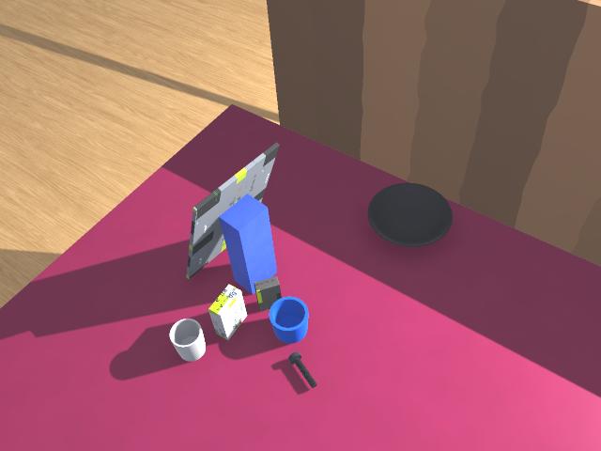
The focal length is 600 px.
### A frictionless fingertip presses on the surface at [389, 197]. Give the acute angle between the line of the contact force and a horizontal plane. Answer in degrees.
48

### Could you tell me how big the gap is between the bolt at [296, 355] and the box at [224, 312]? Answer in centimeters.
9.9

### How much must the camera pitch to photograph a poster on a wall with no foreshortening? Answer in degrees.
51

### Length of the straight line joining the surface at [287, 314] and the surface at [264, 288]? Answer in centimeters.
6.2

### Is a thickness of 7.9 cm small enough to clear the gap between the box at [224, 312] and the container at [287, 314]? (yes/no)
No.

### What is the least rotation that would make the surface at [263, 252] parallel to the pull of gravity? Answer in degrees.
0

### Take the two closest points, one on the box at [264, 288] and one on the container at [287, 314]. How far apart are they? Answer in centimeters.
1.5

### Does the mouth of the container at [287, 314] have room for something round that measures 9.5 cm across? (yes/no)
No.

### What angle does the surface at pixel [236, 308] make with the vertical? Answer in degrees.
0

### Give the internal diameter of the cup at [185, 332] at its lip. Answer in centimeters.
4.1

